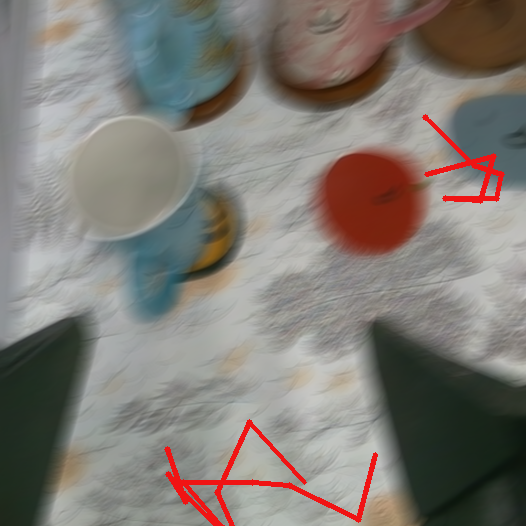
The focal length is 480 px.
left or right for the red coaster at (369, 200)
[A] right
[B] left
[A] right
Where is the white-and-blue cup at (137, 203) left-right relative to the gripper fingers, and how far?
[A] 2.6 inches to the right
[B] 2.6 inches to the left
[B] 2.6 inches to the left
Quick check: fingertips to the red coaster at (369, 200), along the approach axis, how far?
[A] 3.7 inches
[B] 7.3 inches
[B] 7.3 inches
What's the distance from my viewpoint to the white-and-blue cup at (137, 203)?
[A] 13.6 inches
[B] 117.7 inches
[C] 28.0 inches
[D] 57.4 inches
[A] 13.6 inches
